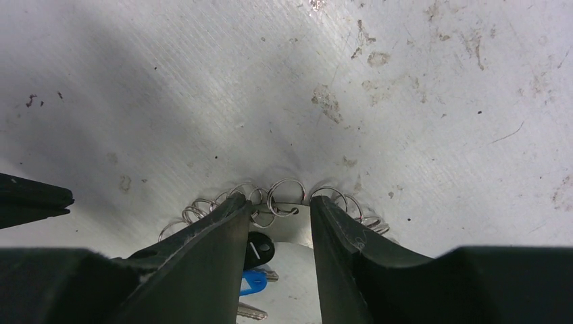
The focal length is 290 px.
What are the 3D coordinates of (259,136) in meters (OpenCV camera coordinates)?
(-0.013, -0.013, 0.158)

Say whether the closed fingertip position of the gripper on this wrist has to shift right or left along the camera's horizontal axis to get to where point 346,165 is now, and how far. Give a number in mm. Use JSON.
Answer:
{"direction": "right", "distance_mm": 38}

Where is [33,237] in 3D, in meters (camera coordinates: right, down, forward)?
(-0.158, 0.048, 0.183)

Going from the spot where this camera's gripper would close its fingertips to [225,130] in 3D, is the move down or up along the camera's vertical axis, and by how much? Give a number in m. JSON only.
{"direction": "up", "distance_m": 0.035}

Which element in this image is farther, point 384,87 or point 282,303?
point 282,303

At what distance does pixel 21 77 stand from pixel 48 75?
1.4 cm

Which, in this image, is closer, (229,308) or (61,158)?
(229,308)

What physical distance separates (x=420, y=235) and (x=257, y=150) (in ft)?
0.37

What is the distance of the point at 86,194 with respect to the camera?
17.1cm

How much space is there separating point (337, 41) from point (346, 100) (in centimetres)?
2.9

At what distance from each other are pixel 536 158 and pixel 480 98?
0.170ft

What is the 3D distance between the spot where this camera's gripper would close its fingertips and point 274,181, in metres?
0.02

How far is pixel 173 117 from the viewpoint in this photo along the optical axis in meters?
0.15

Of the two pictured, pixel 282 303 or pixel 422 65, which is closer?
pixel 422 65

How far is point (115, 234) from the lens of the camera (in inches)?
7.13

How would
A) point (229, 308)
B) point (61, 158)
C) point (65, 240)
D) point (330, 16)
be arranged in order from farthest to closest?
point (65, 240), point (61, 158), point (330, 16), point (229, 308)

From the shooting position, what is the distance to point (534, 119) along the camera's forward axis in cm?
15.3

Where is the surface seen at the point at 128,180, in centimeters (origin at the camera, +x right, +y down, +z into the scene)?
(-8.9, 1.1, 16.8)

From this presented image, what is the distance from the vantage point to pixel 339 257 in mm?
77

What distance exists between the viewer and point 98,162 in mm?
163

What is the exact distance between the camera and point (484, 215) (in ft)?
0.57

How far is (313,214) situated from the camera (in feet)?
0.43

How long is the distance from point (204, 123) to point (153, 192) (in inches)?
2.09

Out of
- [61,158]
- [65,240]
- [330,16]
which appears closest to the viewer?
[330,16]

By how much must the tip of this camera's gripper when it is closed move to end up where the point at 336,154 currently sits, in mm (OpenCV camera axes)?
(32, -22, 12)

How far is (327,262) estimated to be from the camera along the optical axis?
0.312 ft

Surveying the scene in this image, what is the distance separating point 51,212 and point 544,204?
10.59 inches
